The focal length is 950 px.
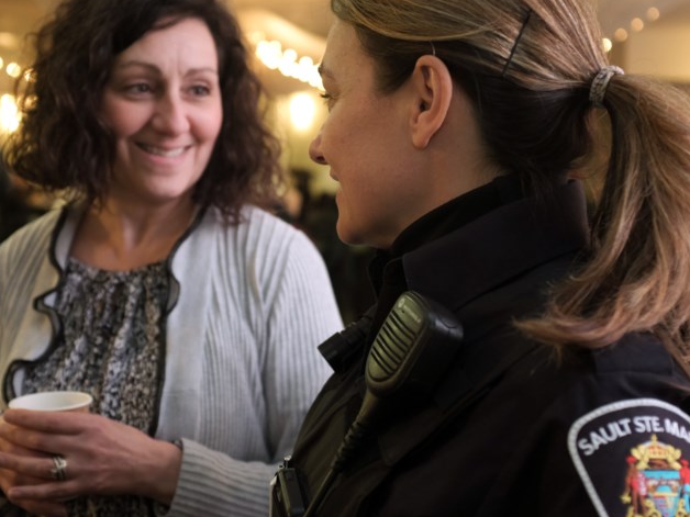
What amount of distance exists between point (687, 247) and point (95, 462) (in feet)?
2.62

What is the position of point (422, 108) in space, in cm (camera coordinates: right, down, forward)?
(7, -14, 88)

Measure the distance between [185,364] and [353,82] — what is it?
582 millimetres

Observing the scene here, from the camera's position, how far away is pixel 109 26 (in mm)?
1437

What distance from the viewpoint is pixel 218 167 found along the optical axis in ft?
5.09

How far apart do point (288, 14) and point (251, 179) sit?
30.3ft

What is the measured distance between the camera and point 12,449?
125 centimetres

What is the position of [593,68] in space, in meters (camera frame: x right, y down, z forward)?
(0.23, -0.18, 0.91)

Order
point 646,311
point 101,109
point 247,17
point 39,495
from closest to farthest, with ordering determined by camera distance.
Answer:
point 646,311
point 39,495
point 101,109
point 247,17

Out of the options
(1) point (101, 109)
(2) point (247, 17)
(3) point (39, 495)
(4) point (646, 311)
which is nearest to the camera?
(4) point (646, 311)

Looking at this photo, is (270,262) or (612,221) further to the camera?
(270,262)

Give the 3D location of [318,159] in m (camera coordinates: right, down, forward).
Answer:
(-0.03, -0.11, 1.05)

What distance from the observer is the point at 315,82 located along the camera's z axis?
36.4 ft

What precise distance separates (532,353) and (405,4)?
350 mm

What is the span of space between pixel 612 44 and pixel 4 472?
459 inches

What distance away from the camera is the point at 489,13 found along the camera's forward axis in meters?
0.85

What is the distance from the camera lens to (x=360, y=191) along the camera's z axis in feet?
3.02

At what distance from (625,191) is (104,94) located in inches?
35.9

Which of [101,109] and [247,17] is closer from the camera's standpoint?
[101,109]

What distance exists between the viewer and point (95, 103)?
4.79 feet

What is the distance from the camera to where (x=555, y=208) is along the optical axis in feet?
2.84

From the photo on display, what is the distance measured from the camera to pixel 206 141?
1.50 meters

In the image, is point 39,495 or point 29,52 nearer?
point 39,495
